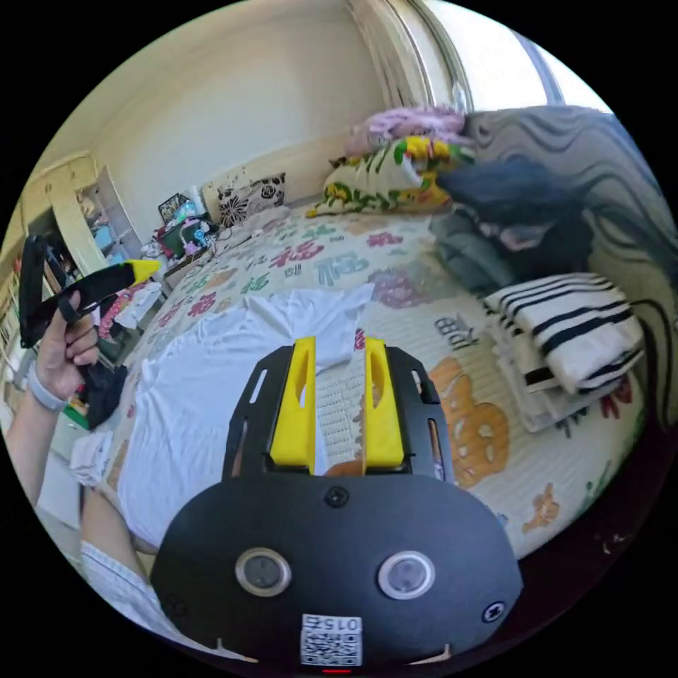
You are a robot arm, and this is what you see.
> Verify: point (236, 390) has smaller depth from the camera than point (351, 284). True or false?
true
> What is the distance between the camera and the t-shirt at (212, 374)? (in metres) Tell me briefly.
From the lens, the t-shirt at (212, 374) is about 0.348 metres away.
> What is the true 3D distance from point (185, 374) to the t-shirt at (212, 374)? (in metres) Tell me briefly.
The straight-line distance between point (185, 374) and the t-shirt at (212, 374) is 0.103 metres.
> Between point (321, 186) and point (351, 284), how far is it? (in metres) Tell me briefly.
The distance separating point (351, 284) and point (321, 186) is roughly 1.627 metres.
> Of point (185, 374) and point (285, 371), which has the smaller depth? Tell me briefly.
In the comparison between point (185, 374) and point (285, 371), the closer to the camera is point (285, 371).
